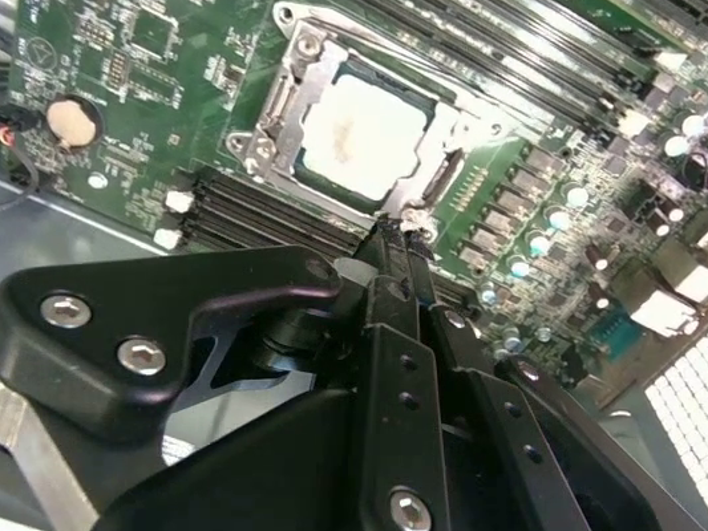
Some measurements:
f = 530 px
Question: Determine whether pixel (45, 458) is positioned farther from the camera than pixel (551, 425).
Options: No | Yes
Answer: No

Question: Who's farther from the camera here, pixel (218, 190) or pixel (674, 4)?
Options: pixel (674, 4) | pixel (218, 190)
Answer: pixel (218, 190)

Question: Ranking pixel (439, 251) and pixel (533, 63) by distance from the camera, which comes out farther?
Options: pixel (533, 63) | pixel (439, 251)
Answer: pixel (439, 251)

Question: what is distance of pixel (251, 57) to the camera
Options: 0.21 meters | 0.10 meters | 0.46 meters
Answer: 0.21 meters

Question: How far from pixel (551, 425) is pixel (45, 458)?
Options: 0.09 meters | 0.35 meters | 0.17 meters
Answer: 0.09 meters

